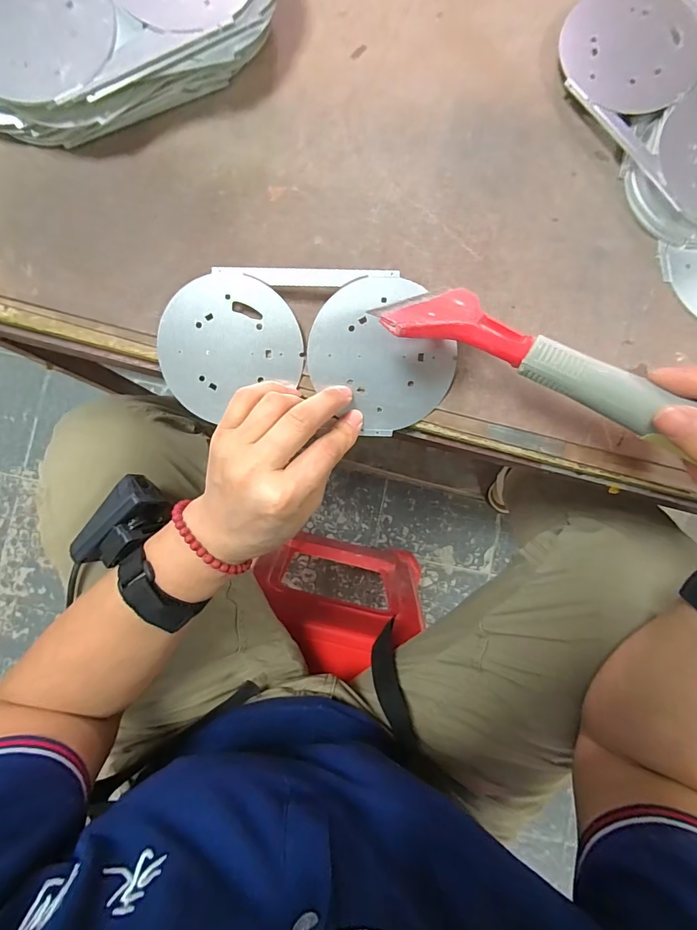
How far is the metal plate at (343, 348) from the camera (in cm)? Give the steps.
Edge pixels: (155, 345), (456, 358)
Real size ≈ 19.6 cm
Size in the image = √((456 - 155)² + (358 - 345)²) = 301 px
Focal length ≈ 410 px
Distance from the camera = focal length · real size / size in the image = 410 · 19.6 / 301 = 26.7 cm
